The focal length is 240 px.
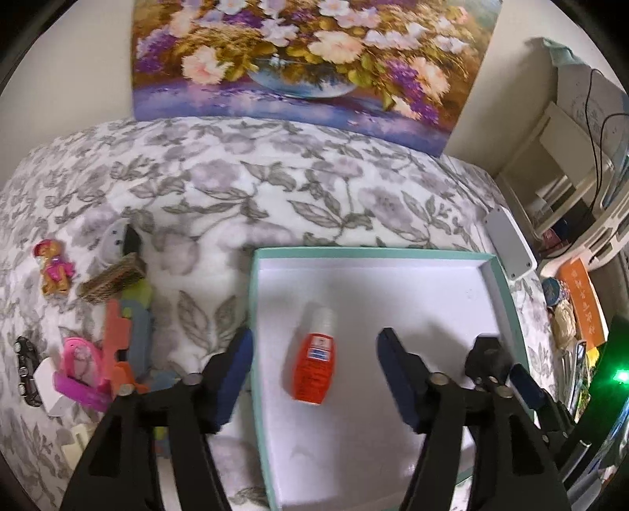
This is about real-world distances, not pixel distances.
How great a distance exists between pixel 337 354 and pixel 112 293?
20.8 centimetres

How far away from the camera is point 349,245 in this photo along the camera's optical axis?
244 mm

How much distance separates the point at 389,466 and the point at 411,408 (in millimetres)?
144

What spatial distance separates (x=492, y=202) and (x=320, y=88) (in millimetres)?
384

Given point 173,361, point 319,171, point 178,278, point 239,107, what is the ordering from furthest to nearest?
point 239,107 → point 319,171 → point 178,278 → point 173,361

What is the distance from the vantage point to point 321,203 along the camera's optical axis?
10.38 inches

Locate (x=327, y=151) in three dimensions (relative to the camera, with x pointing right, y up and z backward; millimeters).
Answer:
(19, 166, -309)

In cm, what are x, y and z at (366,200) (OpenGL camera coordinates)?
(6.5, 8.4, -28.0)

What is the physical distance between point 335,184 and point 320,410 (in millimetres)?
245

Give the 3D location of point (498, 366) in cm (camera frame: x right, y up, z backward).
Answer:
(14.2, -7.4, -13.4)

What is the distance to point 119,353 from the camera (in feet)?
0.441

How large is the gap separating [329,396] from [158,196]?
268 millimetres

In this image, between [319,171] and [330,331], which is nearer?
[330,331]

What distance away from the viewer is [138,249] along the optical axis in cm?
19.2

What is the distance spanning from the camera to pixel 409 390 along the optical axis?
7.3cm

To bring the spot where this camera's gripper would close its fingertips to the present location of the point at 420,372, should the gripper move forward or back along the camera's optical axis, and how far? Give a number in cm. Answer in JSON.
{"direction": "back", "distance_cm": 5.1}

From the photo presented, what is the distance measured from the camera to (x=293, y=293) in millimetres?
206

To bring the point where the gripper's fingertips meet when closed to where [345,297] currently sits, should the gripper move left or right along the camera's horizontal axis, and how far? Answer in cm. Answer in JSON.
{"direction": "right", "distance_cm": 2.9}

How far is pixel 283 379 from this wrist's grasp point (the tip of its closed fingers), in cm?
6.8

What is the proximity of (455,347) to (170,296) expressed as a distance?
27.8 centimetres

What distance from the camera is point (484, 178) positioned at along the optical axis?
414 mm

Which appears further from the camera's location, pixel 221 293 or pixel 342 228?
pixel 342 228

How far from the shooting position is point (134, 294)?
0.164m

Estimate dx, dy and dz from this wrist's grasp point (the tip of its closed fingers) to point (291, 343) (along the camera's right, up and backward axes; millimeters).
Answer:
(-17, -24, -55)

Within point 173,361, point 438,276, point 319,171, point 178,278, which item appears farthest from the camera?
point 319,171

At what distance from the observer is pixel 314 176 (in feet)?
0.922

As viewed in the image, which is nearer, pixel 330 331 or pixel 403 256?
pixel 330 331
